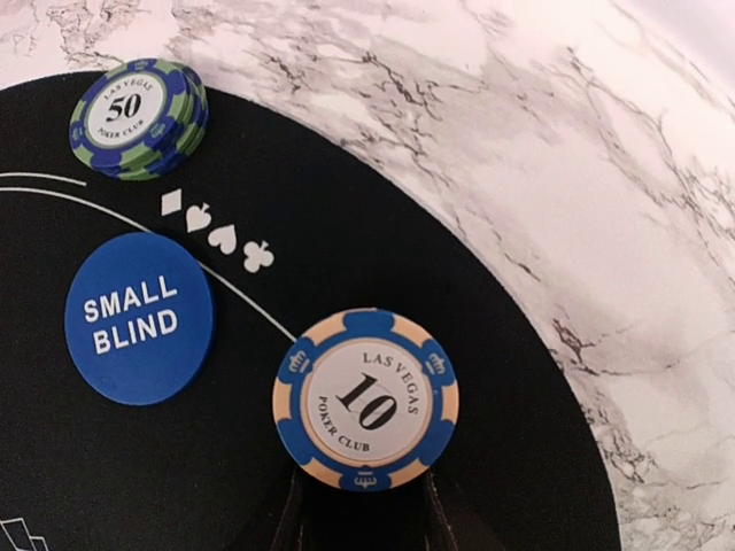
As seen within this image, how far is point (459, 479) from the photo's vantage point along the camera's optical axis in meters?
0.097

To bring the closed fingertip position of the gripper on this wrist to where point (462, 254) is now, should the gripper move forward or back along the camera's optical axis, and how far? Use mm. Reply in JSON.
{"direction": "forward", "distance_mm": 17}

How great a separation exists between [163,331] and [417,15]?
0.477 feet

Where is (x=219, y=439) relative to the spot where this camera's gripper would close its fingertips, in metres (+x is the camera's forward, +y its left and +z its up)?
(0.001, 0.038, 0.008)

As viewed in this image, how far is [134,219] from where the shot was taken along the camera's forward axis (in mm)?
106

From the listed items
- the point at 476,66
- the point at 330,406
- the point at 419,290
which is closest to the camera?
the point at 330,406

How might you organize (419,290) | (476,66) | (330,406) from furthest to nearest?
(476,66) → (419,290) → (330,406)

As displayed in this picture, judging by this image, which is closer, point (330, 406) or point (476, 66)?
point (330, 406)

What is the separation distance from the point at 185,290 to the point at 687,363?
0.567 ft

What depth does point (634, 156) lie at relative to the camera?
128 mm

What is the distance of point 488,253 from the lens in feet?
0.374

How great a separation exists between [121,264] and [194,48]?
0.086 m

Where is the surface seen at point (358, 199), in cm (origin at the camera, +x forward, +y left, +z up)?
(11.2, 0.0, 2.1)

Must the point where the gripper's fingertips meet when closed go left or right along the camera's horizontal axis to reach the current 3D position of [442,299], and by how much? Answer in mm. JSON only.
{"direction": "right", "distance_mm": 22}

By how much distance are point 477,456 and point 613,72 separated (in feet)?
0.553

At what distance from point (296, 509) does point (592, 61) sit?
198 mm

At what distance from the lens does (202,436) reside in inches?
3.73

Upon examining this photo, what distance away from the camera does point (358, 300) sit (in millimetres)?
106

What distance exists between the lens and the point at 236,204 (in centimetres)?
10.9

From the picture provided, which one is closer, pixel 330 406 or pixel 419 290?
pixel 330 406

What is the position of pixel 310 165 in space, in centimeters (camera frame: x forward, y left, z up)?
(11.4, 1.4, 3.2)

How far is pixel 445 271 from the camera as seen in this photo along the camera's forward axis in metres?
0.109

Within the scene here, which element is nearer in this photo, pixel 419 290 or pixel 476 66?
pixel 419 290

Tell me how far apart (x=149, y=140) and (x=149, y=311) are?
0.047 metres

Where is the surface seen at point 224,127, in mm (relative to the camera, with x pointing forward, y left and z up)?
(115, 42, 46)

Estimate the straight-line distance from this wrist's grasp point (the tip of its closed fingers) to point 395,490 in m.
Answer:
0.011

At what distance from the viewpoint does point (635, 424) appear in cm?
10.5
